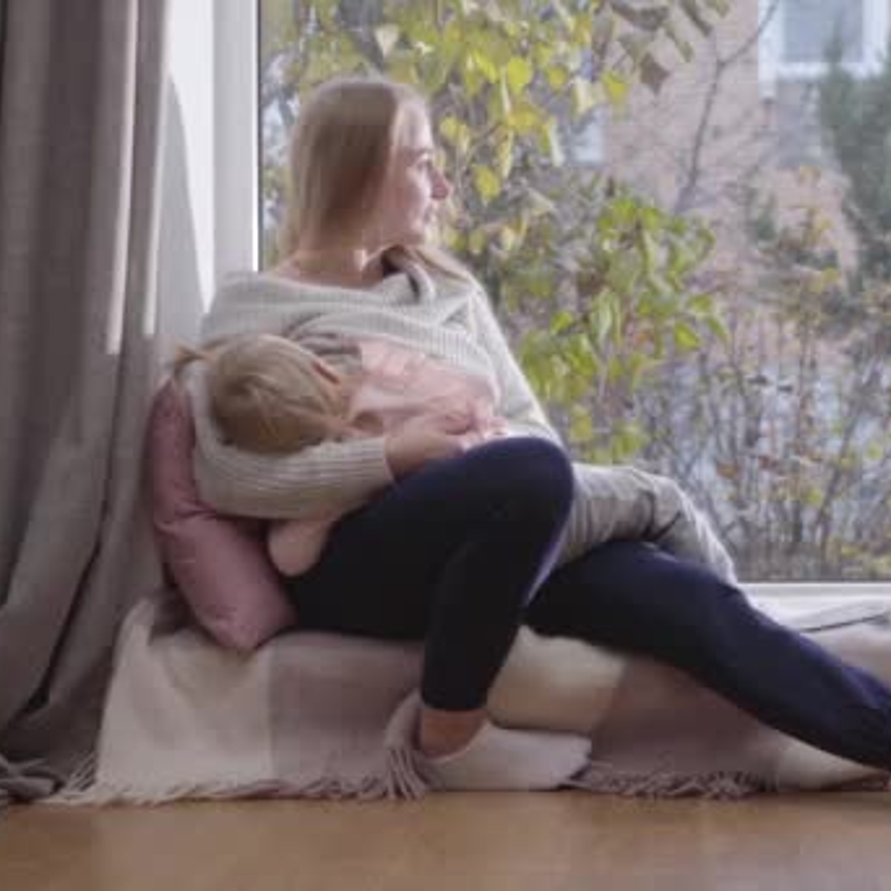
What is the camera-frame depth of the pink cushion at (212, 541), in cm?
237.7
